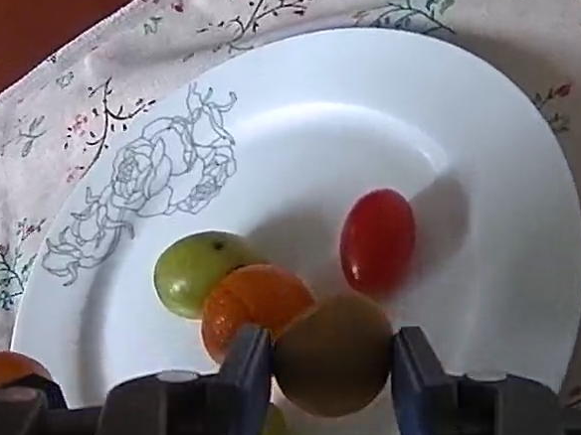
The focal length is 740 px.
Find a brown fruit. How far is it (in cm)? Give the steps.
Position in the image: (334, 352)
Edges: (284, 395), (389, 322)
Size in the image = sqrt((389 - 284)^2 + (395 - 322)^2) = 128 px
Physical size: about 2.5 cm
Distance from the camera = focal length * physical size / size in the image = 740 * 2.5 / 128 = 14.5 cm
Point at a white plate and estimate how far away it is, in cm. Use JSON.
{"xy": [268, 145], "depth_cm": 27.2}
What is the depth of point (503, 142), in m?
0.217
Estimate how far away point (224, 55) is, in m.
0.305
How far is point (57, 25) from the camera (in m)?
0.356
